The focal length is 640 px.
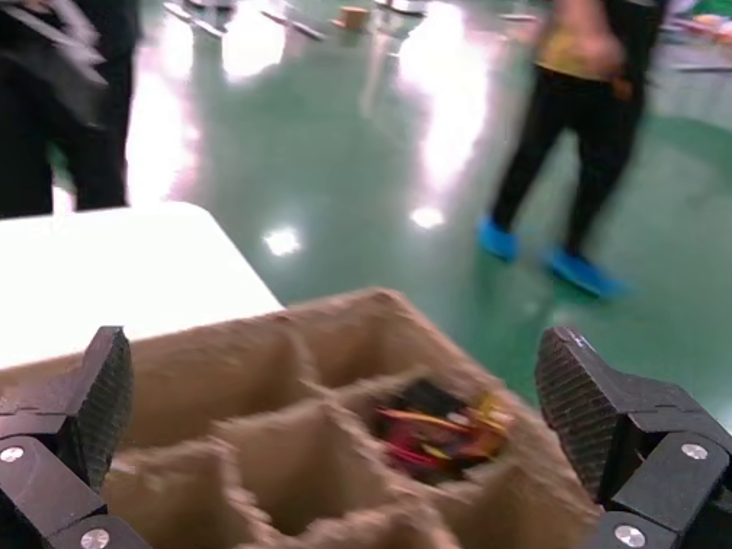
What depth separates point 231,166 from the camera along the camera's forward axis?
2.724m

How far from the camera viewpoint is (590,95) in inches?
76.45

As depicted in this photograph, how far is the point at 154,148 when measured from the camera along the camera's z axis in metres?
2.729

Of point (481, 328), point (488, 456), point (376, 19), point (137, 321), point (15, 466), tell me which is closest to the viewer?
point (15, 466)

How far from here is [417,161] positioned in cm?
313.0

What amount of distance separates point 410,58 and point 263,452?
180.56 inches

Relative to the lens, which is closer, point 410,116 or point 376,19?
point 410,116

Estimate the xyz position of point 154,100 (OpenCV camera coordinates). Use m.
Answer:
(-1.086, -0.889, 3.188)

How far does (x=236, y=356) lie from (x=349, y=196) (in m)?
2.259

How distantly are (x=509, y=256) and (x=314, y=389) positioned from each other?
212.7 centimetres

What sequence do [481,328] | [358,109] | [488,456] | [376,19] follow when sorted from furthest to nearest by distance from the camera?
[376,19] > [358,109] > [481,328] > [488,456]

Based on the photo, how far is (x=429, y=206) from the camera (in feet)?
9.046

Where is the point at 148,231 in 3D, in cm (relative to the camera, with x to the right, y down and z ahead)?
(-35.8, -7.1, 101.4)

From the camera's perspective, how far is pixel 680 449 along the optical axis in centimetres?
10.1

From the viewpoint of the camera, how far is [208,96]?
3.371 meters

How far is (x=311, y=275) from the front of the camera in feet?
7.093

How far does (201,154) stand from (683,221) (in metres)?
2.195

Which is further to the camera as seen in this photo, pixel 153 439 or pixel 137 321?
pixel 137 321

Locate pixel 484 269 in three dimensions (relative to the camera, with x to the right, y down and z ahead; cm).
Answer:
(42.7, -1.5, 241.3)

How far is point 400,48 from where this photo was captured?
4836 mm

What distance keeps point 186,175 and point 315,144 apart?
2.424ft

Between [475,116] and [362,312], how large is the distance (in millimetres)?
3516
